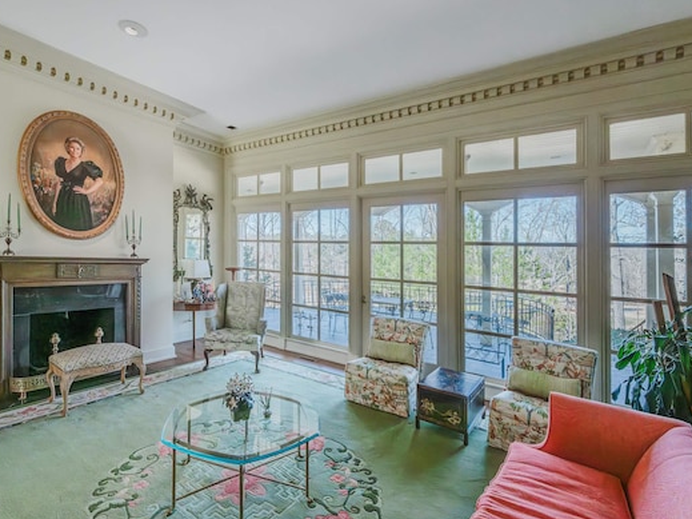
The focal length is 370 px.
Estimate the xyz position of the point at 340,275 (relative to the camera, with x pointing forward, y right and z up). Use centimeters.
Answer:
(486, -8, -21)

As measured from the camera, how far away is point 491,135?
151 inches

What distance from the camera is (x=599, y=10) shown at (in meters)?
2.79

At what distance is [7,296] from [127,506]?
2.44m

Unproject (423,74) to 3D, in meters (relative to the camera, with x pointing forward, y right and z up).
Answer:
(3.76, 0.75, 1.82)

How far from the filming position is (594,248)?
3371mm

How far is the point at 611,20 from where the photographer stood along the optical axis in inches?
115

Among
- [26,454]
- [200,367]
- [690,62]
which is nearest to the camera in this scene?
[26,454]

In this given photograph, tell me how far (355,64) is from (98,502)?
3834 mm

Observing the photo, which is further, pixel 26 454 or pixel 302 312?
pixel 302 312

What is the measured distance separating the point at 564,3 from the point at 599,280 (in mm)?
2152

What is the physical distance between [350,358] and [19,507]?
3.35 metres

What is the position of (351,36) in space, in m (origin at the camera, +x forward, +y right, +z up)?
(3.06, 0.03, 1.81)

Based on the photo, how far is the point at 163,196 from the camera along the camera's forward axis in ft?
15.1

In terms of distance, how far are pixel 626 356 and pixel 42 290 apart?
4.90 metres

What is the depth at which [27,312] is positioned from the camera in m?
3.37

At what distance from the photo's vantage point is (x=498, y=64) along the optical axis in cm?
358

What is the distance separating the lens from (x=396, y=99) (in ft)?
14.0

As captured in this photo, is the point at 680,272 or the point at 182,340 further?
the point at 182,340

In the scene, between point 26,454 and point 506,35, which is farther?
point 506,35

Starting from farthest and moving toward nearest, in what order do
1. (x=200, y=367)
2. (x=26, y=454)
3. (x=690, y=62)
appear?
(x=200, y=367) → (x=690, y=62) → (x=26, y=454)

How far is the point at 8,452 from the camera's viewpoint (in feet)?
8.00

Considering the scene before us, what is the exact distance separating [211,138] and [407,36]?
143 inches
